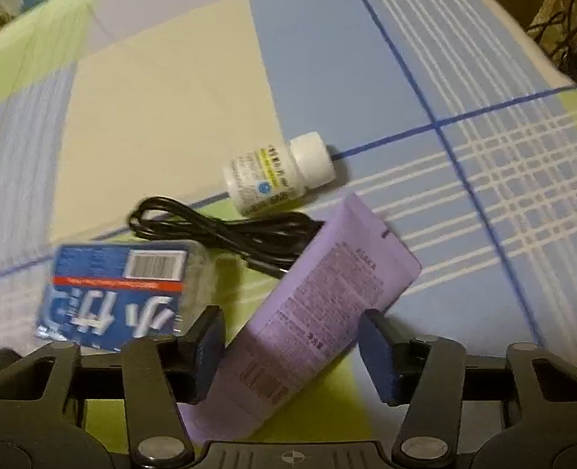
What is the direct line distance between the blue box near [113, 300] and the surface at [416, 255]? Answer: Straight line: 5.2 inches.
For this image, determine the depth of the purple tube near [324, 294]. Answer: Roughly 6.1 inches.
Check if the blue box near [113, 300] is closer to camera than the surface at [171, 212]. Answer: yes
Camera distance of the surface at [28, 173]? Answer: I'd say 10.7 inches.
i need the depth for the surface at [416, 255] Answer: Close to 7.5 inches.
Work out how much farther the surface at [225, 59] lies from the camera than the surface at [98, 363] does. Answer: Around 7.1 inches deeper.
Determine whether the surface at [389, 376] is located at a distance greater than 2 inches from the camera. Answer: yes
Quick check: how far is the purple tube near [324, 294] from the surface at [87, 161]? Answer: That's roughly 7.4 inches.
